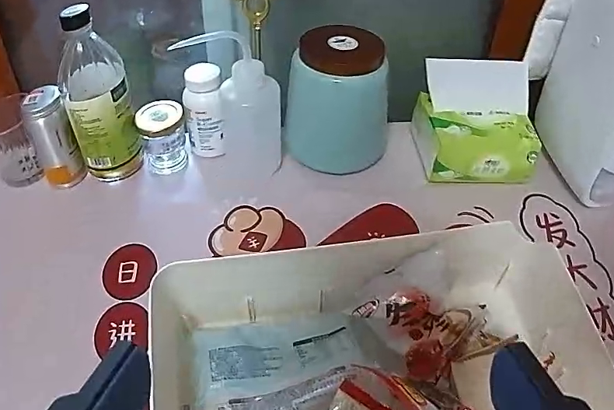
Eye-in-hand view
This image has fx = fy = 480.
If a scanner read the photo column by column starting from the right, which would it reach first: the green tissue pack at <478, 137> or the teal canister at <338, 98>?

The green tissue pack.

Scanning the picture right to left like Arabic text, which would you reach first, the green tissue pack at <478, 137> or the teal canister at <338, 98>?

The green tissue pack.

